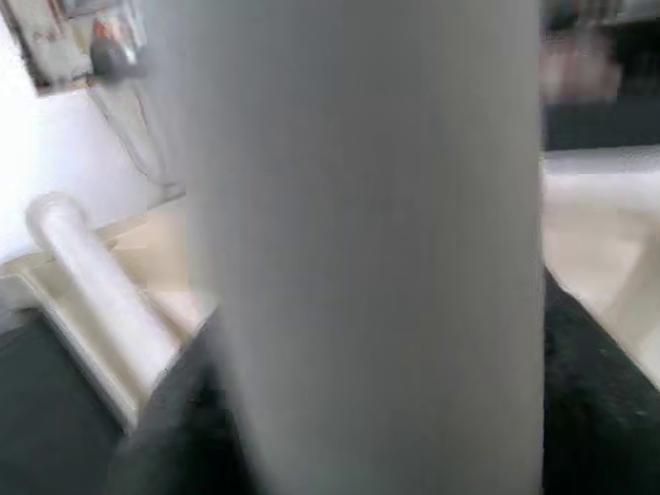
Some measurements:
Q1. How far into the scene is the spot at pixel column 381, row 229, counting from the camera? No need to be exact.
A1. 5 cm.

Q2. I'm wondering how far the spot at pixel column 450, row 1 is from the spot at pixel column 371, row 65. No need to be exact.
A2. 1 cm.

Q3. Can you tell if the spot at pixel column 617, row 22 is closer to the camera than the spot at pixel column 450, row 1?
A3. No.

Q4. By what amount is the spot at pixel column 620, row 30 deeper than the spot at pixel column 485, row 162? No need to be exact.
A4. 86 cm.

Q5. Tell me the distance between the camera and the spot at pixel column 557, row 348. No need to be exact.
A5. 6 cm.

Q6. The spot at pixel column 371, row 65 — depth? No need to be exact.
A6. 5 cm.

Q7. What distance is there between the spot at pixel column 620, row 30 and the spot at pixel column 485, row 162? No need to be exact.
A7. 109 cm.

